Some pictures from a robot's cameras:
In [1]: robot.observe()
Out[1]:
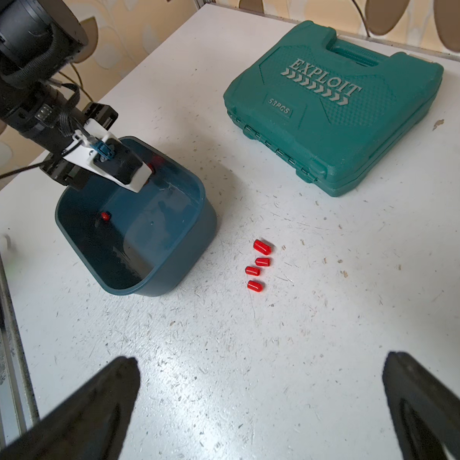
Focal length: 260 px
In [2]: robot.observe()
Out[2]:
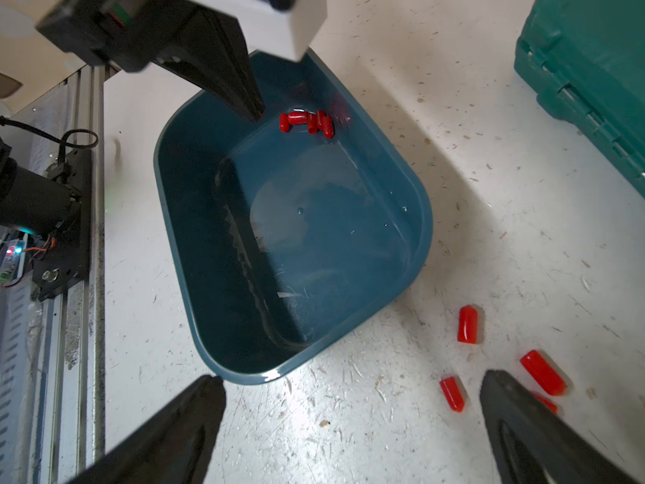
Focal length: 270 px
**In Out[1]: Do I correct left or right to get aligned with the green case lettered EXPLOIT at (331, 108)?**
right

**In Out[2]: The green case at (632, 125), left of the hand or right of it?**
From what I can see, right.

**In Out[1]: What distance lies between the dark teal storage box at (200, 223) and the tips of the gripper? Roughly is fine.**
Approximately 233 millimeters.

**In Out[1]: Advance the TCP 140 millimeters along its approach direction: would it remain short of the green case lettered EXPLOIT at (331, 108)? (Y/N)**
Y.

